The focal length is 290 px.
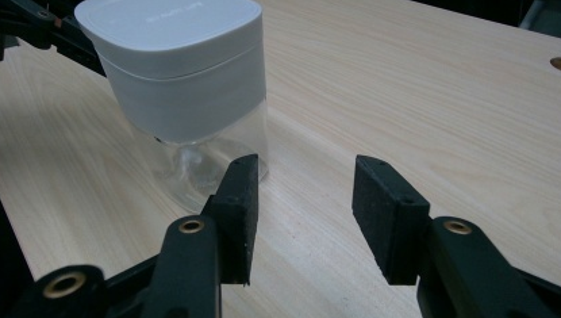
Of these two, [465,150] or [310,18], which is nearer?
[465,150]

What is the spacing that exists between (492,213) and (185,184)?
0.212 metres

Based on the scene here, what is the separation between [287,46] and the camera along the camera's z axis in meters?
0.370

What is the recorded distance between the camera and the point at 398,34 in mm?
400

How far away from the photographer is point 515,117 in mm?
271

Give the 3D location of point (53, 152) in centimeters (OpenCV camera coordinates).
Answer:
(-18.3, -0.5, 23.6)

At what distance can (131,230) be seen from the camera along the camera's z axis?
187 mm

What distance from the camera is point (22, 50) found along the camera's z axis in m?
0.362

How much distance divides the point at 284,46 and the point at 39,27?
0.261 m

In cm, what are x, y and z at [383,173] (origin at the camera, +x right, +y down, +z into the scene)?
(3.0, 0.4, 8.6)

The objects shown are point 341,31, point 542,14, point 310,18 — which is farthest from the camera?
point 542,14

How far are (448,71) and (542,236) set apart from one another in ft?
0.692

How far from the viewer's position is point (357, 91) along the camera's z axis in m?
0.300

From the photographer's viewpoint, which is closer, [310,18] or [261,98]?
[261,98]

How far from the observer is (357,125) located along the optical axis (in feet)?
0.858

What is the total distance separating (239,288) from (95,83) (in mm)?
273

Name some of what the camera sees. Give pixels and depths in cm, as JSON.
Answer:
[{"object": "jug", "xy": [180, 79], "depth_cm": 12.3}]

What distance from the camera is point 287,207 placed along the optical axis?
0.656 feet
